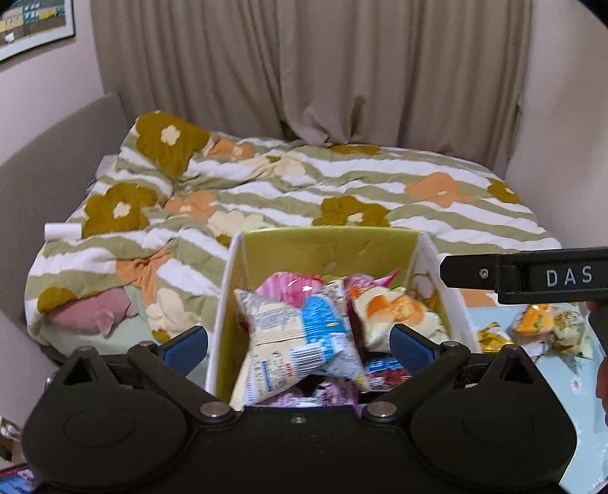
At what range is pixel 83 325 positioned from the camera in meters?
0.572

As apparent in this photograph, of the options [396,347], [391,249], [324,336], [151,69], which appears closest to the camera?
[396,347]

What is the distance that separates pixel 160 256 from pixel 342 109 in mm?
993

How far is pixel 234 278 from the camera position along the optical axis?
312 mm

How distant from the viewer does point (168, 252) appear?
70.4 centimetres

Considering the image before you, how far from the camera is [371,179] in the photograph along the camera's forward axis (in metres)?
1.006

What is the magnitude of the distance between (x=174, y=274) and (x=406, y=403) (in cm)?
67.6

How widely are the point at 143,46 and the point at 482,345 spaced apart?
5.379 ft

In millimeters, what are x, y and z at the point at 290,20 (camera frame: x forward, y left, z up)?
(822, 34, 974)

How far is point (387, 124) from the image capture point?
47.58 inches

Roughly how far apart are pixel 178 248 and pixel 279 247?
45.5 cm

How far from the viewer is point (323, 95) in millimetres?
1110

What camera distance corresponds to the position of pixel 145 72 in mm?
1012

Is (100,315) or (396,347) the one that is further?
(100,315)

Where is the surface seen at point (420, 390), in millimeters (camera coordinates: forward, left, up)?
(68, -34, -35)

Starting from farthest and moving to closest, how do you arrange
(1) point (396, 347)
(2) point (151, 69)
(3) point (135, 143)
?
(2) point (151, 69), (3) point (135, 143), (1) point (396, 347)

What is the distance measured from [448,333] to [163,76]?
4.899 feet

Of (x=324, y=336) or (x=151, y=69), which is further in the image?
(x=151, y=69)

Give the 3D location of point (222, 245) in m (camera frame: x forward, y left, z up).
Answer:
(0.768, 0.212, 0.050)

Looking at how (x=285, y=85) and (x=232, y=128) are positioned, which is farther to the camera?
(x=232, y=128)

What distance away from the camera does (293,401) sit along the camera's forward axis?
214 mm

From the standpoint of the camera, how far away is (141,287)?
2.121ft

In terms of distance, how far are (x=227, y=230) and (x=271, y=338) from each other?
63.1cm
